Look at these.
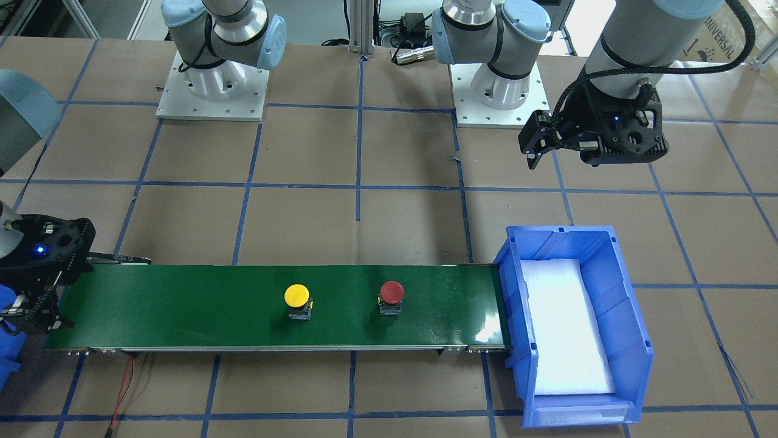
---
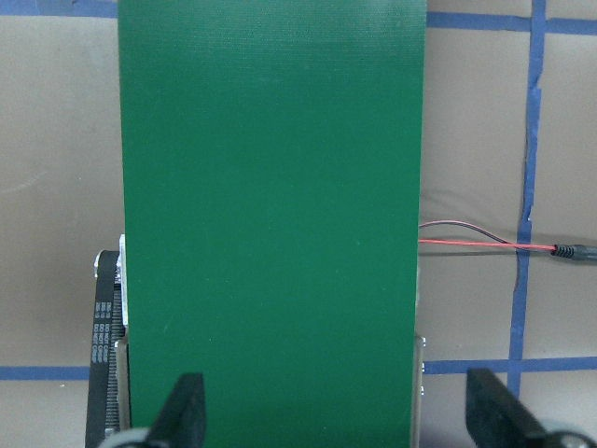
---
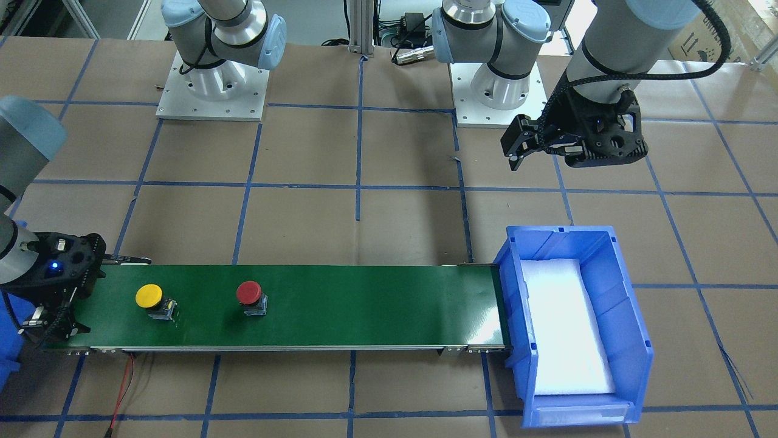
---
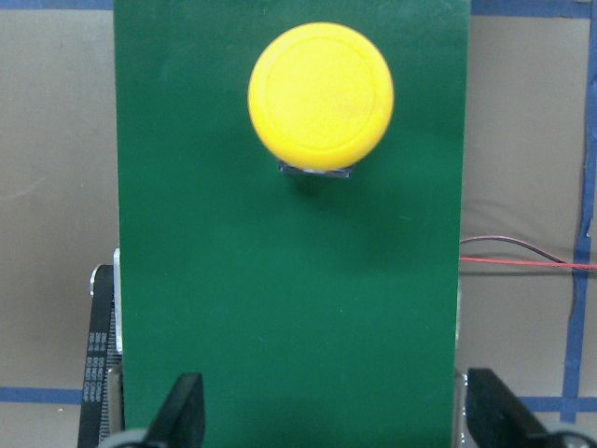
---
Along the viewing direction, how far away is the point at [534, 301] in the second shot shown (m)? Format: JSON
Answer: {"result_m": 0.307}
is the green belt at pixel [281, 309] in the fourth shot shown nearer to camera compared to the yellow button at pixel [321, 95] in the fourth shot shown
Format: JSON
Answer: {"result": false}
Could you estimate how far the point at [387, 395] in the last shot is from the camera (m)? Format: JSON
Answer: {"result_m": 0.193}
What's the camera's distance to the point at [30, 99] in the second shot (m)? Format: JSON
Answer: {"result_m": 0.274}
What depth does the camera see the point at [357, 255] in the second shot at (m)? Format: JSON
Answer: {"result_m": 0.222}
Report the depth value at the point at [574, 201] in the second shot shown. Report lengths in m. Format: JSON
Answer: {"result_m": 0.300}
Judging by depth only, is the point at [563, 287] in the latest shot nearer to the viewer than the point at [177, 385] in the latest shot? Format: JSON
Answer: {"result": false}
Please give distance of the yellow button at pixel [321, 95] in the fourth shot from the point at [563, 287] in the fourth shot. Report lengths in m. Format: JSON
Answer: {"result_m": 0.216}
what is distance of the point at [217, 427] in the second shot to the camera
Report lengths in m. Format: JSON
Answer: {"result_m": 0.231}
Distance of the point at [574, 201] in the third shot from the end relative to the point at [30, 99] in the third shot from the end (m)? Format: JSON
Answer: {"result_m": 0.368}
